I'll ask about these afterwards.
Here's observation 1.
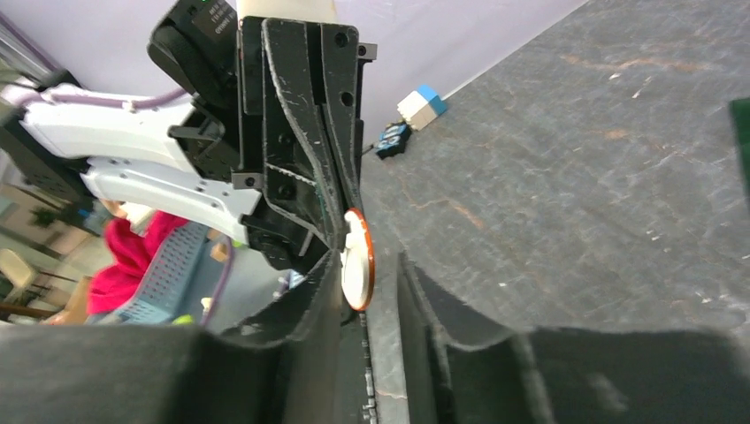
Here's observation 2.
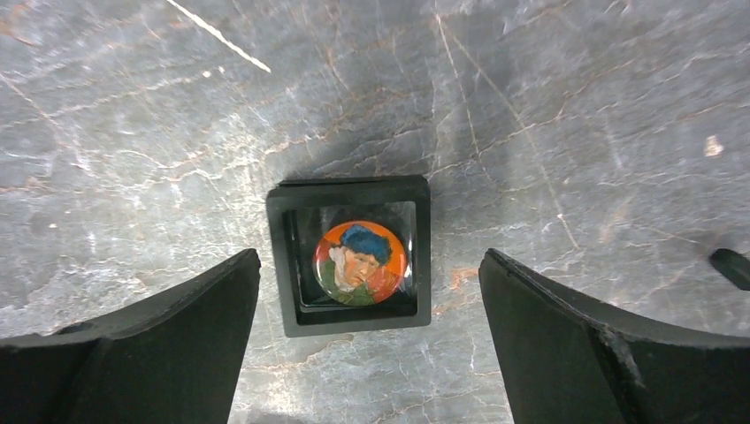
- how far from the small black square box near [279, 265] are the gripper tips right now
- 0.046 meters
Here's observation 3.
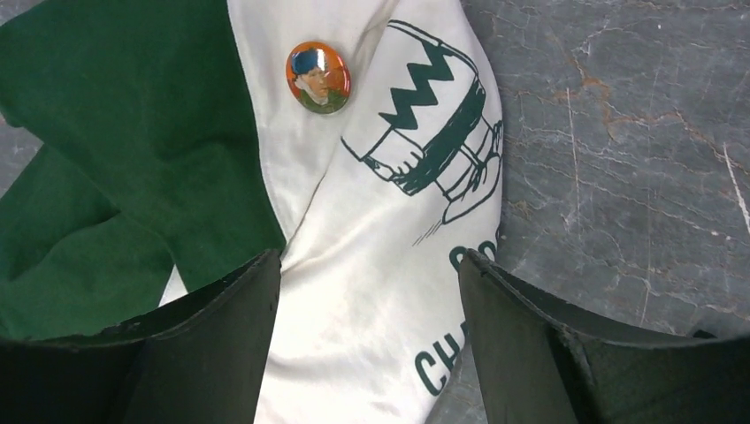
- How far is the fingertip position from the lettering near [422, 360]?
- 0.122 meters
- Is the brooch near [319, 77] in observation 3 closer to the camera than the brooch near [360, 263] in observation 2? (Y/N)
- N
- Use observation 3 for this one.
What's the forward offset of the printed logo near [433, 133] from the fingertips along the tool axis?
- 0.084 meters
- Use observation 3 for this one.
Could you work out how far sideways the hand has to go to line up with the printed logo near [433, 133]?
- 0.035 meters to the right
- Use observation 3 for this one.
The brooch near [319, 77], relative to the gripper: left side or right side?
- Left
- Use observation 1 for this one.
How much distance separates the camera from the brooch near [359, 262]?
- 0.153 meters
